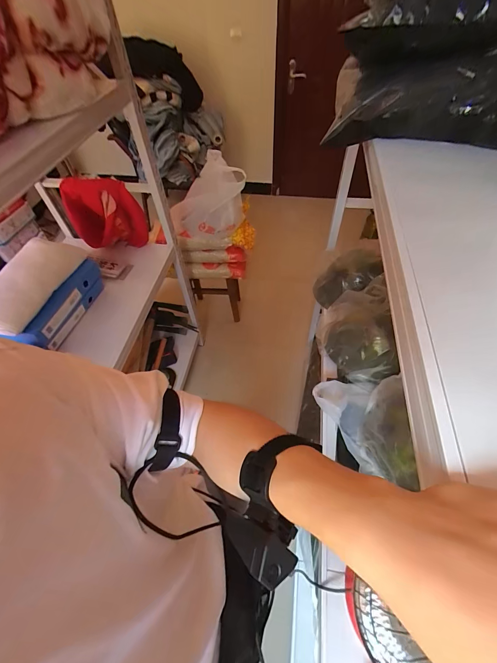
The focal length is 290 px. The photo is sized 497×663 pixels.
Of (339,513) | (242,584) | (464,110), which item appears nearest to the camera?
(339,513)

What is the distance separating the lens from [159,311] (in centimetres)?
156.0

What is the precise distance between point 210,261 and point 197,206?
28.0cm

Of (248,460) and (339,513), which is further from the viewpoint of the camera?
(248,460)

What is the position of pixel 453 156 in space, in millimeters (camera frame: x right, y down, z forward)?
(315, -268, 449)

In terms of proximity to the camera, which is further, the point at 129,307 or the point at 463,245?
the point at 129,307

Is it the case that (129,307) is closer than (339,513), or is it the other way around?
(339,513)

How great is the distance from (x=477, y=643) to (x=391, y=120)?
58.6 centimetres

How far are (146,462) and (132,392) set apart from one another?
7.6cm

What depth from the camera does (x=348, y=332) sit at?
29.20 inches

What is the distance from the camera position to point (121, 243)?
3.930 feet

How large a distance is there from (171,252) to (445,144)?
3.284 feet

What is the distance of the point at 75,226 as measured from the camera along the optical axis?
1.18 m

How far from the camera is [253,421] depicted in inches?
13.09

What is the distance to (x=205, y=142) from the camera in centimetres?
206.3

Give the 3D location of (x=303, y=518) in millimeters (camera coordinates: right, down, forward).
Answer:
(40, 136, 214)

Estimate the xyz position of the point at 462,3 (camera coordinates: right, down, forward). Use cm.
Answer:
(25.8, -39.5, 35.4)

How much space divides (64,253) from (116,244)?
293mm

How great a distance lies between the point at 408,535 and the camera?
16.1 centimetres

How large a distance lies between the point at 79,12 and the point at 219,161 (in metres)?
0.77

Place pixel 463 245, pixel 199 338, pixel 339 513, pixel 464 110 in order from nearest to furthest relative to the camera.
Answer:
pixel 339 513
pixel 463 245
pixel 464 110
pixel 199 338

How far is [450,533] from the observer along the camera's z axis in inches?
6.17

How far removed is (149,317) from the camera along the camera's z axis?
4.895 feet
